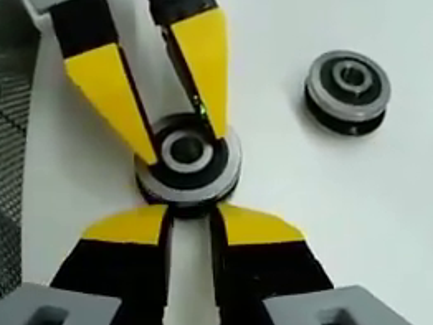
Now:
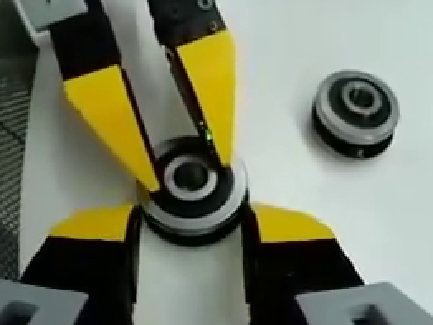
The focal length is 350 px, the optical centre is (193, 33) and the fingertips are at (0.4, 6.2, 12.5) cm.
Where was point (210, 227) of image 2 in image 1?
[206, 198]
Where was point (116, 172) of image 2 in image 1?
[115, 147]
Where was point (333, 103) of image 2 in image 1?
[324, 81]
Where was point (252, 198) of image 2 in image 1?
[242, 175]
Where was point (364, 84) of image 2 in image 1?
[355, 64]
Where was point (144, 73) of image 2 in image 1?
[141, 52]
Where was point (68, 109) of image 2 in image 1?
[68, 86]
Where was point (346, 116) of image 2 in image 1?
[337, 94]
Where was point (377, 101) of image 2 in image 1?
[368, 79]
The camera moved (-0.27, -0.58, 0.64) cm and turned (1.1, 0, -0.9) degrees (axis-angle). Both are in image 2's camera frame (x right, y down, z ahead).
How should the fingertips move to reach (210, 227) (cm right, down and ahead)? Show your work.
Same point in image 1: (206, 198)
Lens distortion: too large to triangulate
Estimated depth ~ 10.8 cm
Right of the camera ~ 0.6 cm
Down from the camera ~ 6.7 cm
Offset = (right, down, depth) - fingertips = (0.6, 6.7, 10.8) - (0.4, 6.2, 12.5) = (0.2, 0.5, -1.7) cm
Would the fingertips close on that exact spot? yes
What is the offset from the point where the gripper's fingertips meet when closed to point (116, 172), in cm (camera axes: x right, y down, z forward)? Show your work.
Same point in image 1: (115, 147)
Lens distortion: too large to triangulate
Estimated depth ~ 14.2 cm
Right of the camera ~ -3.3 cm
Down from the camera ~ 6.1 cm
Offset = (right, down, depth) - fingertips = (-3.3, 6.1, 14.2) - (0.4, 6.2, 12.5) = (-3.7, -0.1, 1.7) cm
Would the fingertips close on that exact spot? no
